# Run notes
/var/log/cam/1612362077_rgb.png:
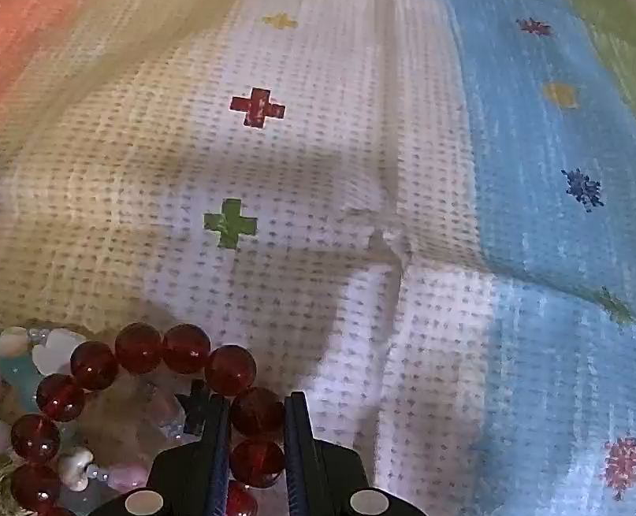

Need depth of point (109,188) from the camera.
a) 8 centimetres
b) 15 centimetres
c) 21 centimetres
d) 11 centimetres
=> b
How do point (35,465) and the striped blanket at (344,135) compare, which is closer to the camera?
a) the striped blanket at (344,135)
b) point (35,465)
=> b
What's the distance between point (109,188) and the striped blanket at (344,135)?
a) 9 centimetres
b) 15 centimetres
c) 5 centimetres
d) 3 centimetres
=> a
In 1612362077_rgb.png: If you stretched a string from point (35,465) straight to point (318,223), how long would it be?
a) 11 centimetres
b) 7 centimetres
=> a
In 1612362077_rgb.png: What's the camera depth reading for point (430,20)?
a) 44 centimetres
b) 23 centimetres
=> b
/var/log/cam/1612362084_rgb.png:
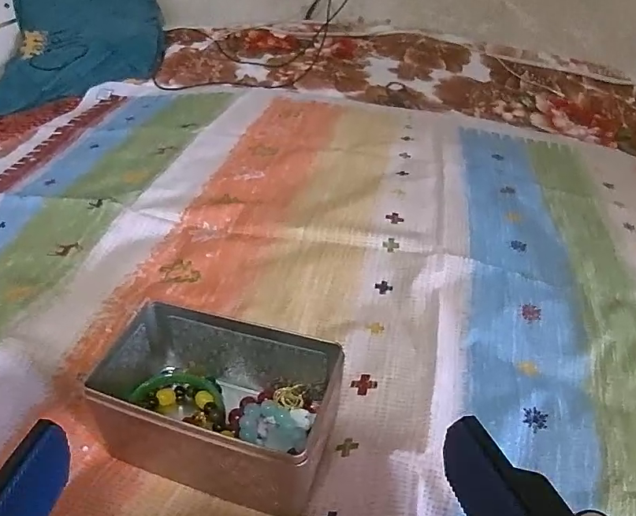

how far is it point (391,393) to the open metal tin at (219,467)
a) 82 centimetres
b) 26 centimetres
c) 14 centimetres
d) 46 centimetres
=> c
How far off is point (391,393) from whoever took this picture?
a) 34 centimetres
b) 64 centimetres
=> a
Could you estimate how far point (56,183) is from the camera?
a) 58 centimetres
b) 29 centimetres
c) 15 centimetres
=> a
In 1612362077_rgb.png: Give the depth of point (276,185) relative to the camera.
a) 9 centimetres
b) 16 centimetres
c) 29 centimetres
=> b
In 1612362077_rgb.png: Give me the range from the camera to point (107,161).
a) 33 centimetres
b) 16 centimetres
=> b
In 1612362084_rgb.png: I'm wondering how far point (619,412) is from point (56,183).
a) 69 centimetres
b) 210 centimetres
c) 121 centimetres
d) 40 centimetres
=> a
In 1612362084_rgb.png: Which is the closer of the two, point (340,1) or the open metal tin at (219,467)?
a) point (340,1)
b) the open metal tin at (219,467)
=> b
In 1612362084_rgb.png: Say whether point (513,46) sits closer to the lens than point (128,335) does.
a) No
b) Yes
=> a
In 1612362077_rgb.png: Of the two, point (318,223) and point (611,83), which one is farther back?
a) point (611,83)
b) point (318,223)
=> a
